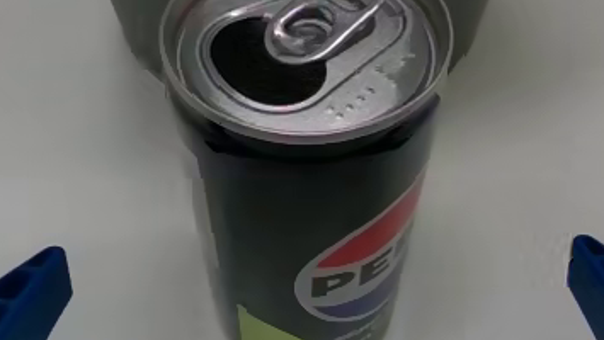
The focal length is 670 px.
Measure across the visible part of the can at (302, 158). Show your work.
Actual span: about 4.6 cm
Edges: (182, 134), (420, 182)
Apparent span = sqrt((420 - 182)^2 + (182 - 134)^2) = 243 px
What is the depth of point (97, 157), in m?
0.229
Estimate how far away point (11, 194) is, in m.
0.218
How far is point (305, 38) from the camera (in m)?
0.121
